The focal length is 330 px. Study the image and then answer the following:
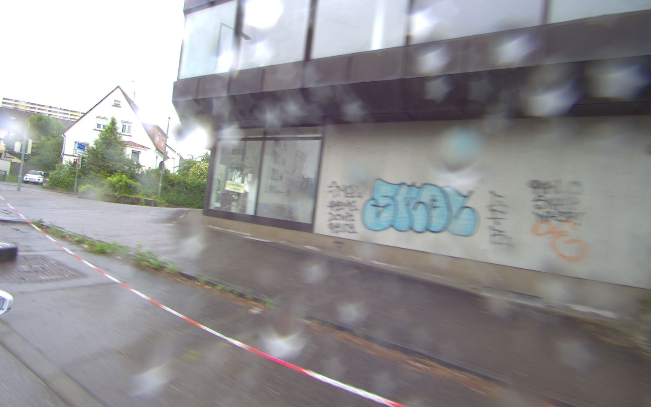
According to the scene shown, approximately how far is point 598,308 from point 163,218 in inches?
500

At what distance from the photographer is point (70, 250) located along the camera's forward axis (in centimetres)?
648

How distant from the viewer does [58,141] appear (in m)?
37.3

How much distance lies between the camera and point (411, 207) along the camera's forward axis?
7.92 m

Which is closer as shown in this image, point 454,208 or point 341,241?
point 454,208

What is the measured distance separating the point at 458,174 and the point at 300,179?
17.2ft

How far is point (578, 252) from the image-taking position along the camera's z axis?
6.30 metres

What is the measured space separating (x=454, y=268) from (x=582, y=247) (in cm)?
233

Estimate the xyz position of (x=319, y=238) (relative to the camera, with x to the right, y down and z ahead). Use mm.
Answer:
(-205, 678, 9142)

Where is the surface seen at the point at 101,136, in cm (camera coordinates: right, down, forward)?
(-2219, -726, 3294)

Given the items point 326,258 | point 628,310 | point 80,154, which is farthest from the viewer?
point 80,154

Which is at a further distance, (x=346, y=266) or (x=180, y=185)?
(x=180, y=185)

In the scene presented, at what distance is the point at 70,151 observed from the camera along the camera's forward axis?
33609 millimetres

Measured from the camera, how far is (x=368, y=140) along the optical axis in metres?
8.58

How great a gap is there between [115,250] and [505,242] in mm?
7853

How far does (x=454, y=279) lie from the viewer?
7.33 metres

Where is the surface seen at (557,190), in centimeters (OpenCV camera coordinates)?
(450, -41, 652)

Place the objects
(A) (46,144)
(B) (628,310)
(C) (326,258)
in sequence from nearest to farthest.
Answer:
(B) (628,310) < (C) (326,258) < (A) (46,144)

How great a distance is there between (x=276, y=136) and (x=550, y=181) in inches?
298

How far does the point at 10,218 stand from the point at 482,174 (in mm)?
11722

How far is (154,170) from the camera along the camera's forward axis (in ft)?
119

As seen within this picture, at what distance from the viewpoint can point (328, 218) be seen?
356 inches

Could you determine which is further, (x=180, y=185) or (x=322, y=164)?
(x=180, y=185)
